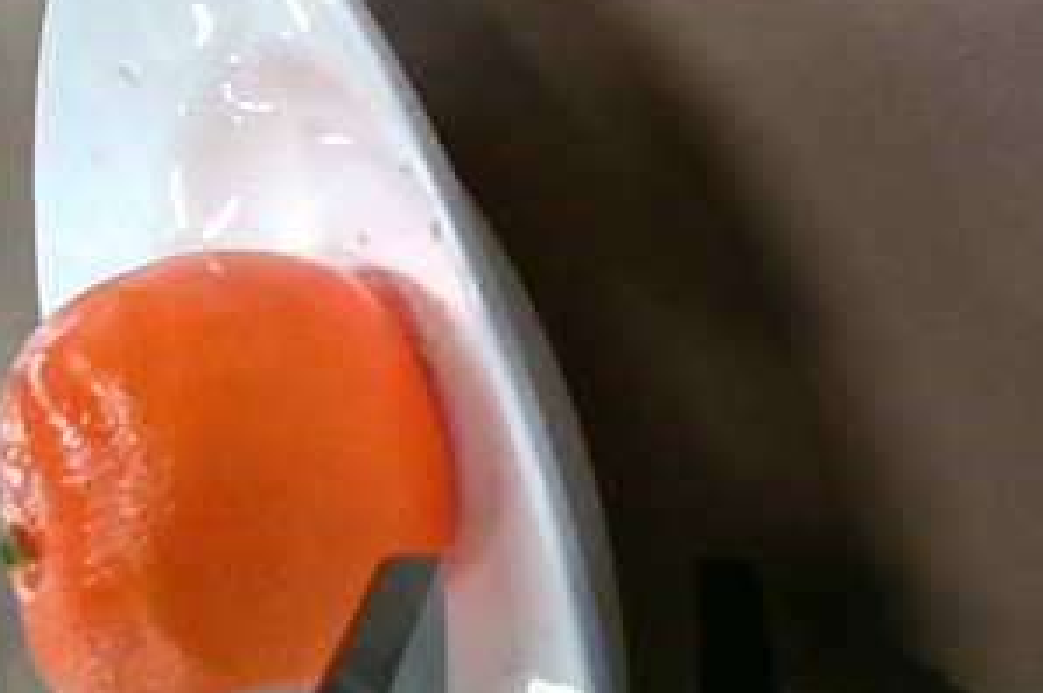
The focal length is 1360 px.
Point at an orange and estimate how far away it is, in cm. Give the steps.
Position in the image: (215, 477)
Edges: (7, 555), (448, 417)
Apparent size = √((448 - 7)² + (555 - 417)²) = 462 px
Real size ≈ 6.4 cm
Distance from the camera = focal length · real size / apparent size = 1360 · 6.4 / 462 = 18.8 cm
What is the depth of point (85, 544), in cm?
17.8
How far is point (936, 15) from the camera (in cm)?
12.9
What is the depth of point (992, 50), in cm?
12.5
